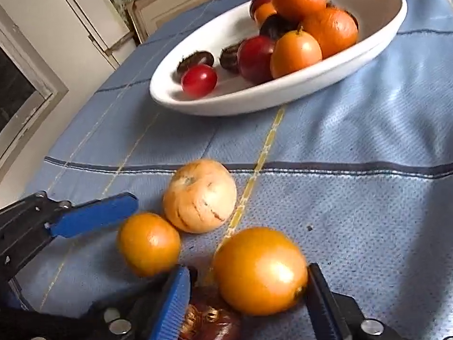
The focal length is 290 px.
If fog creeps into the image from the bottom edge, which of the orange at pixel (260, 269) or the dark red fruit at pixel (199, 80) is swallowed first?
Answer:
The orange.
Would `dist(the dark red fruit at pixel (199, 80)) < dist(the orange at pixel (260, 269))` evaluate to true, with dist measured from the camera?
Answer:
No.
